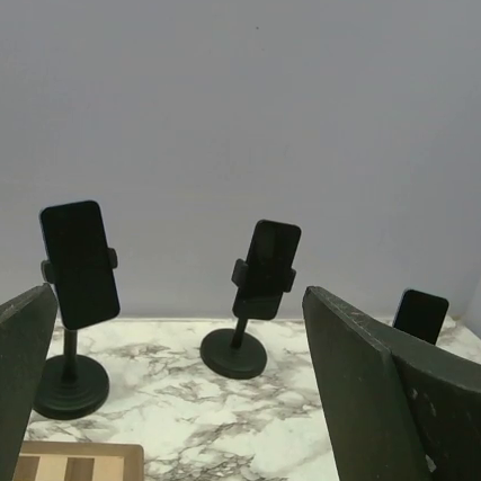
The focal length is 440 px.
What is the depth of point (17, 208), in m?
0.658
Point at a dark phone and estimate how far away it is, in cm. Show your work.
Location: (420, 317)
Opposite edges: (399, 307), (443, 323)
Size in the image = sqrt((443 - 399)**2 + (323 - 307)**2) = 47 px
Real size ~ 7.0 cm
Distance from the camera = focal length * real size / size in the image = 440 * 7.0 / 47 = 65.5 cm
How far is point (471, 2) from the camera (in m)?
0.663
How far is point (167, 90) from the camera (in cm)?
62.8
